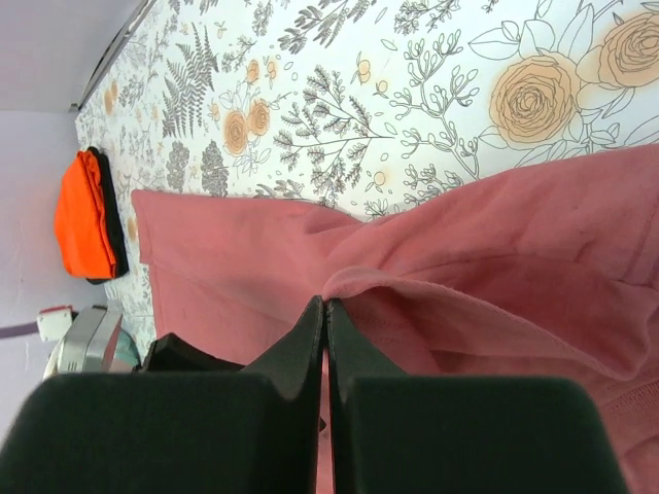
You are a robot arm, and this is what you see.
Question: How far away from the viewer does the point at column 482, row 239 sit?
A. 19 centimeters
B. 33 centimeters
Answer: A

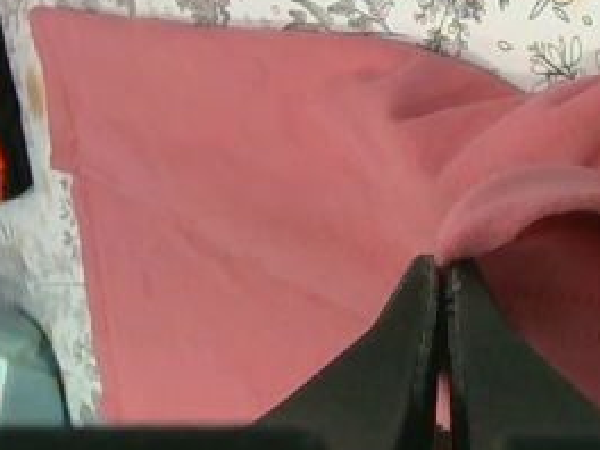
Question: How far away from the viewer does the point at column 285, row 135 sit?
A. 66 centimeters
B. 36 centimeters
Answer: B

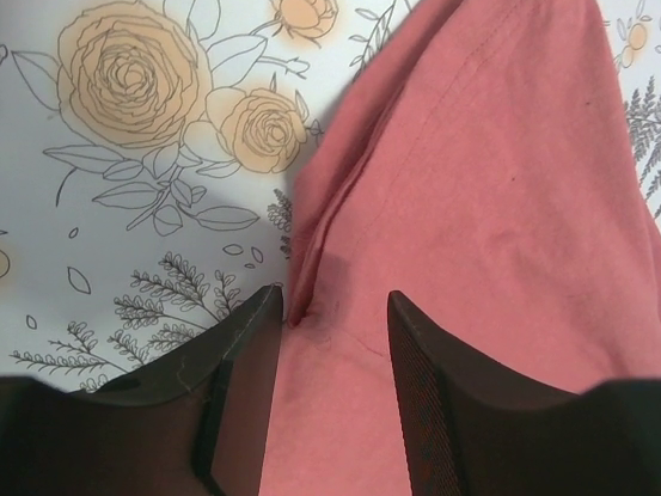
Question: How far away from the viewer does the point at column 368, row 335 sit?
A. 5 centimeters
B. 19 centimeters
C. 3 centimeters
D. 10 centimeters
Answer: B

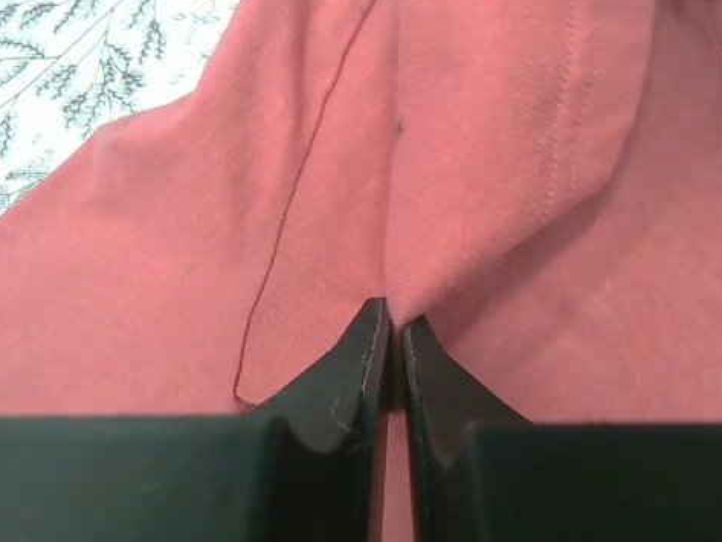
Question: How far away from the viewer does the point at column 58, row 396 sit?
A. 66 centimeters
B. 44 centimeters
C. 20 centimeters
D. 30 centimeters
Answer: C

